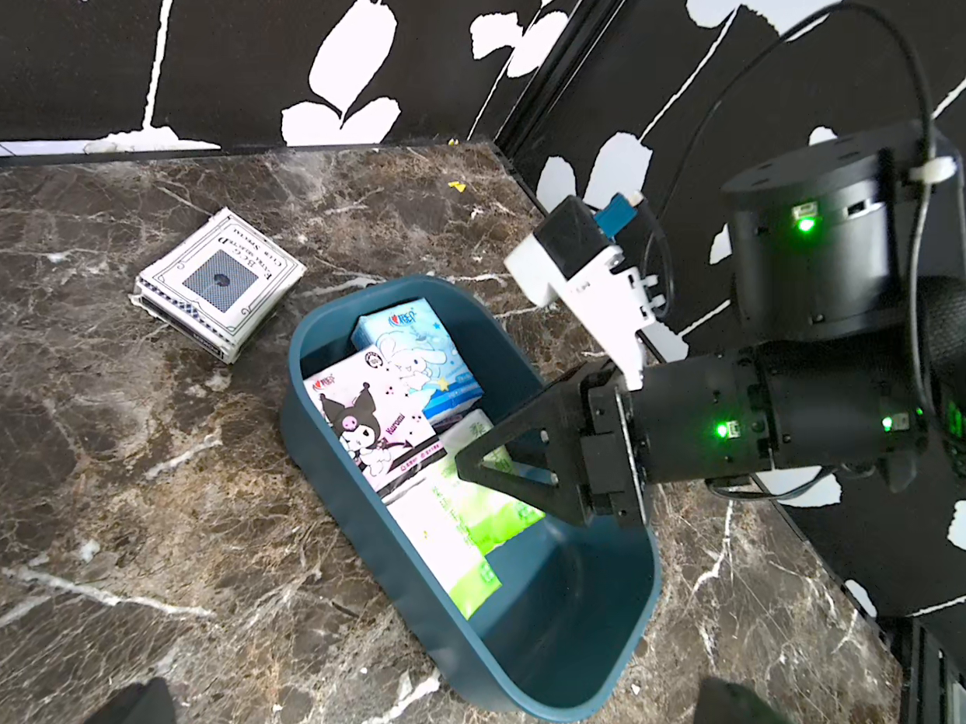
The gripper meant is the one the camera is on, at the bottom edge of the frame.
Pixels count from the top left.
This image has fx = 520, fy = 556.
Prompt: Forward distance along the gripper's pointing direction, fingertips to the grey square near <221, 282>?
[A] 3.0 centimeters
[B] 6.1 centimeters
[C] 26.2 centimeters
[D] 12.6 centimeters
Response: [C]

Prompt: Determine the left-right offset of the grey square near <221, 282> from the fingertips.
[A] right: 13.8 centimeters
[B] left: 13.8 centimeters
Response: [B]

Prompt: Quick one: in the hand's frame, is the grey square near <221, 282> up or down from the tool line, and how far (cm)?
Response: Up: 0.8 centimeters.

